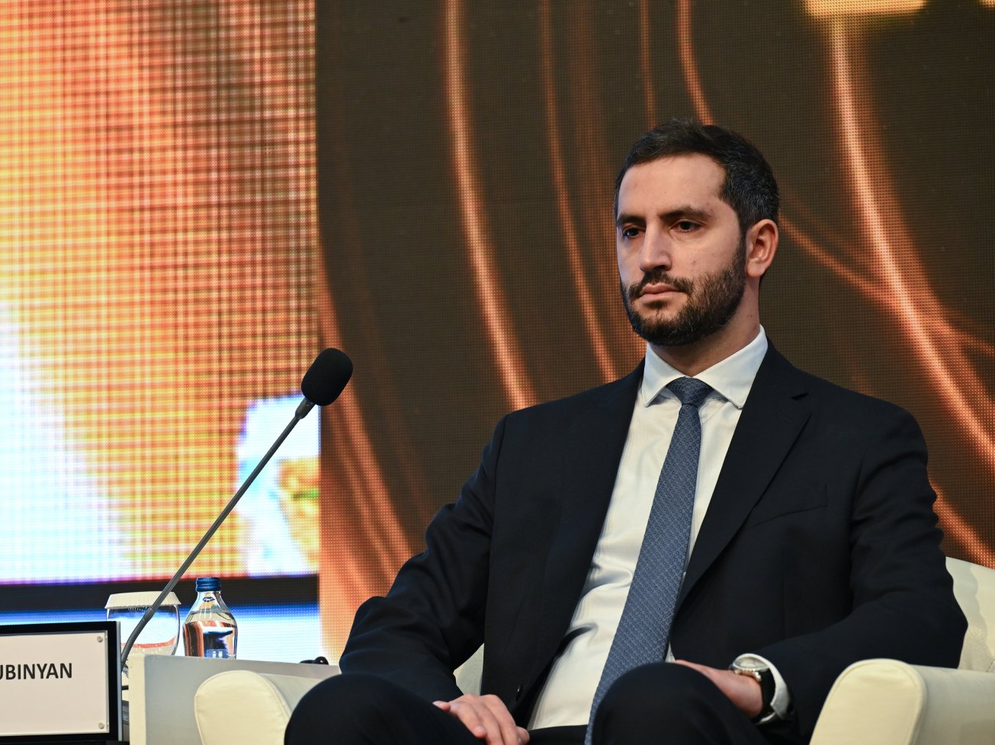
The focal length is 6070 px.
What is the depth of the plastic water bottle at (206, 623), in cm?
638.8
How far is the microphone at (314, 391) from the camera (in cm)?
605.2
